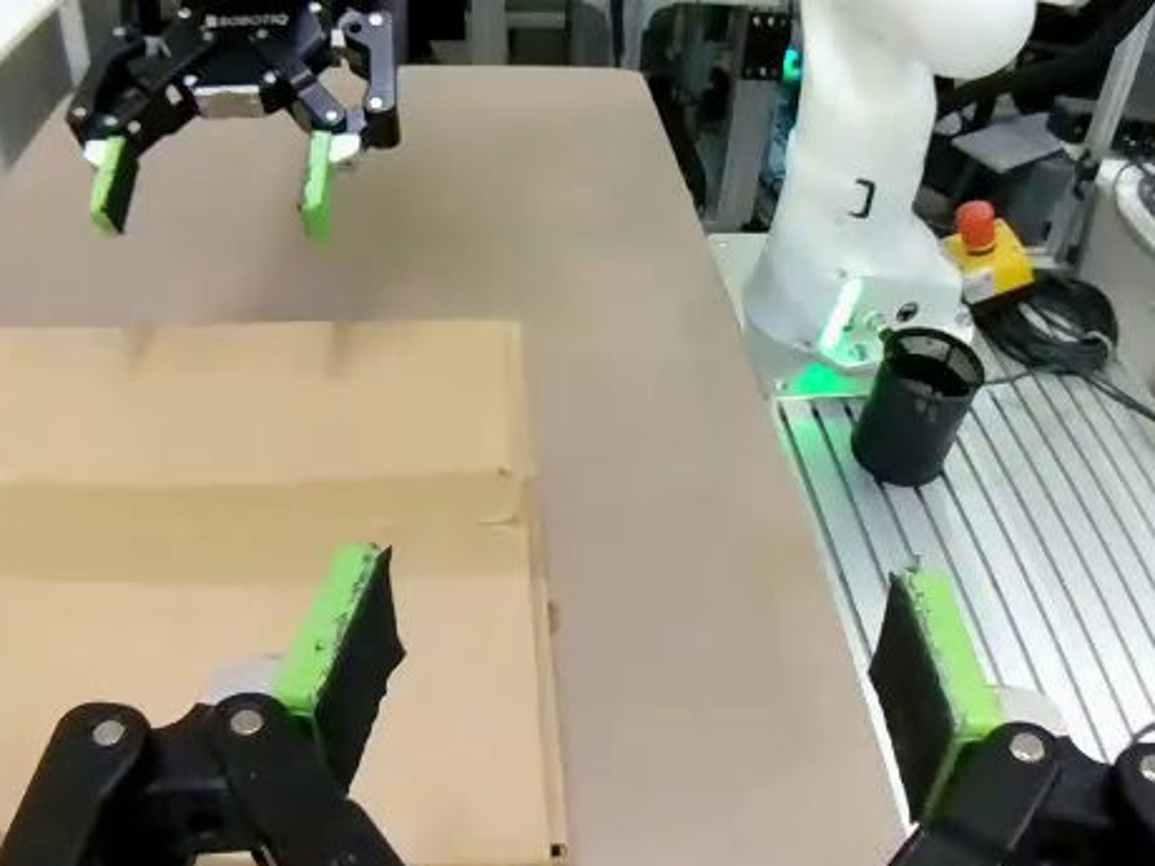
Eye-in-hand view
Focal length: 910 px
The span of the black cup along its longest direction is 125 millimetres.
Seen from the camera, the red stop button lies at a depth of 798 millimetres.
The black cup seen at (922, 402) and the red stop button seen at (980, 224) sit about 255 millimetres from each other.
